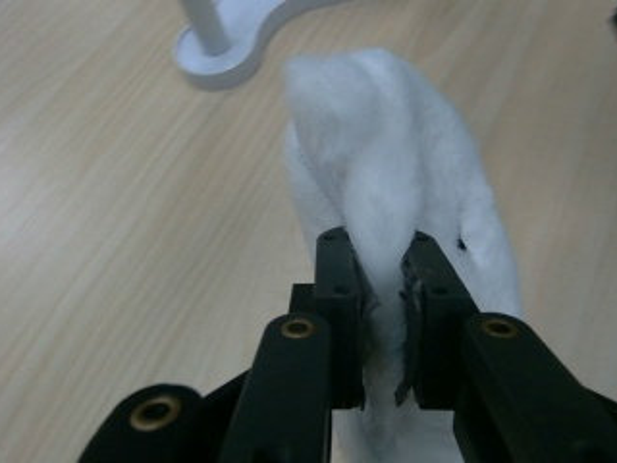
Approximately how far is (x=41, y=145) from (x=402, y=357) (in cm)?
30.1

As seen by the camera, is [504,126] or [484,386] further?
[504,126]

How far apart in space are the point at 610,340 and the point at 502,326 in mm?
176

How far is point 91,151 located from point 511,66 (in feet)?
0.93

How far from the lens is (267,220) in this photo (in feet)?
0.82

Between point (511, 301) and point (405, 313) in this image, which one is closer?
point (405, 313)

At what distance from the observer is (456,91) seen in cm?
26.4

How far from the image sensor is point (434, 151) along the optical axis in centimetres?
15.1

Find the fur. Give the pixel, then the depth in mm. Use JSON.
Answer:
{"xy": [384, 145], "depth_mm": 118}

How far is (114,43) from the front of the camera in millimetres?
327

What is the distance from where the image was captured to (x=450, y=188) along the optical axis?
15.0 centimetres

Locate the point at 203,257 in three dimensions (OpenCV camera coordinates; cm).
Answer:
(-6.0, 1.5, 24.6)

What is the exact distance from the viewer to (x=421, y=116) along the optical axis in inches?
5.76

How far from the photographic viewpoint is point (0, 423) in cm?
22.7

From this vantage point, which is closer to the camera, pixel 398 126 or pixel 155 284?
pixel 398 126

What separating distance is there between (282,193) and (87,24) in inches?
8.95

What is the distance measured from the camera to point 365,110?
0.12m

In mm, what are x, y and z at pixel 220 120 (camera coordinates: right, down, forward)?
(-58, -74, 283)
